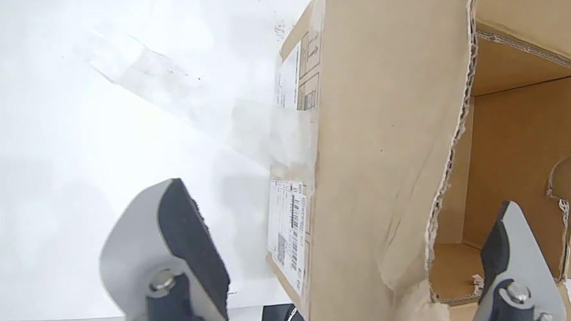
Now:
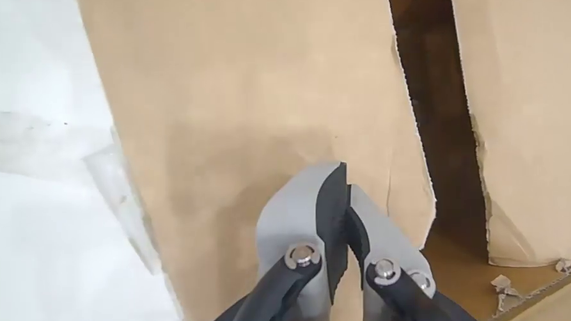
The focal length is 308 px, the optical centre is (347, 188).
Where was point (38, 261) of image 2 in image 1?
[135, 171]
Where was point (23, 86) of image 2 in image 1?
[179, 40]
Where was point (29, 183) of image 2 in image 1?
[154, 110]
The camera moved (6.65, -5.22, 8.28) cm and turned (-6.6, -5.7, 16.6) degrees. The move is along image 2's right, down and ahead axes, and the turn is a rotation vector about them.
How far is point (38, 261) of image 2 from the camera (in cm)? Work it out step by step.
Match in image 1: (135, 171)
Lens distortion: too large to triangulate
Depth ≈ 22.4 cm
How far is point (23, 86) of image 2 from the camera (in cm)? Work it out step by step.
Match in image 1: (179, 40)
Lens distortion: too large to triangulate
Depth ≈ 21.1 cm
